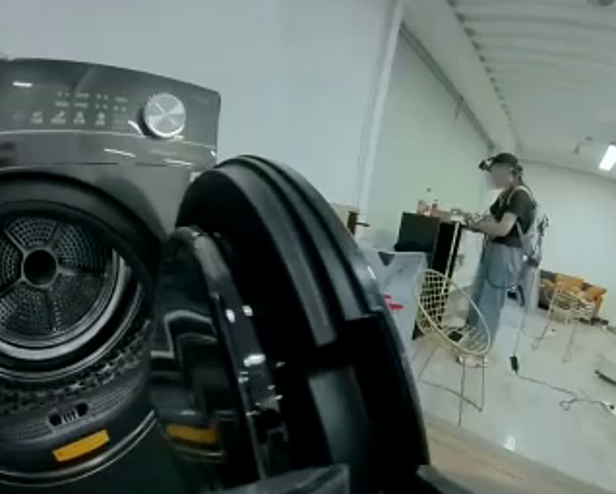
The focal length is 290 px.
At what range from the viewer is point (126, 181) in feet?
1.389

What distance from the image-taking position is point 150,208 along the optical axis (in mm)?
454

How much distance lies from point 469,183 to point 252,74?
3.855 metres

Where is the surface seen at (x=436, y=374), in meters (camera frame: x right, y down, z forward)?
(0.860, 0.852, 1.712)

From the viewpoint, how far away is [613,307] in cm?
313.9

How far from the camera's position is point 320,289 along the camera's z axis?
129 mm

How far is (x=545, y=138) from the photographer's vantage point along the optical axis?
155.61 inches

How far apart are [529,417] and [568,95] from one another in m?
3.703

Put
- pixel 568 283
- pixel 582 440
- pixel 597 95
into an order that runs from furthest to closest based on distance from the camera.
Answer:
1. pixel 568 283
2. pixel 597 95
3. pixel 582 440

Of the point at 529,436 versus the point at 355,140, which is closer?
the point at 529,436

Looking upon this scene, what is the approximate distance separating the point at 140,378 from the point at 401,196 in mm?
2607

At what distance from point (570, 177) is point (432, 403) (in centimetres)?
508.6

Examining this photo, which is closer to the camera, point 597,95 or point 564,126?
point 597,95

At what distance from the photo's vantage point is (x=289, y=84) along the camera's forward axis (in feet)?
4.946

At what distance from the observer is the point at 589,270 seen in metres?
3.512

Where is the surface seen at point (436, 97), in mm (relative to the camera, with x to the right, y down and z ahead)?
(1268, -1656, 2896)

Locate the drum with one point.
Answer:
[37,272]

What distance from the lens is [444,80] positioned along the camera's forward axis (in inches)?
115.83
